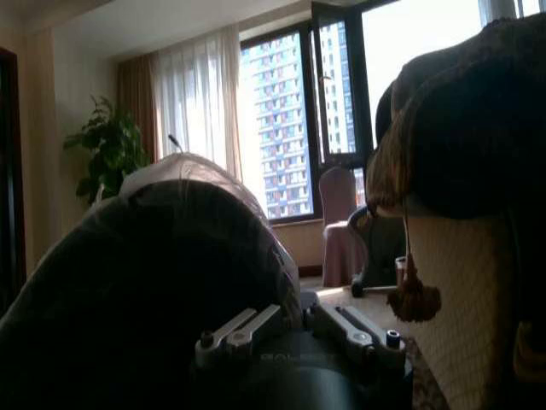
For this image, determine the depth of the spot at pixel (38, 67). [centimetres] About 281.6cm
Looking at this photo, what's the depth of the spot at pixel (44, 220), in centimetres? About 276.6cm
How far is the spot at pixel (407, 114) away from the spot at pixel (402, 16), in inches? About 126.6in
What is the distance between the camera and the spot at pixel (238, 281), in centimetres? About 21.4cm
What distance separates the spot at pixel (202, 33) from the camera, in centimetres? About 339.5cm
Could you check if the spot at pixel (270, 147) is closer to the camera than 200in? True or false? True
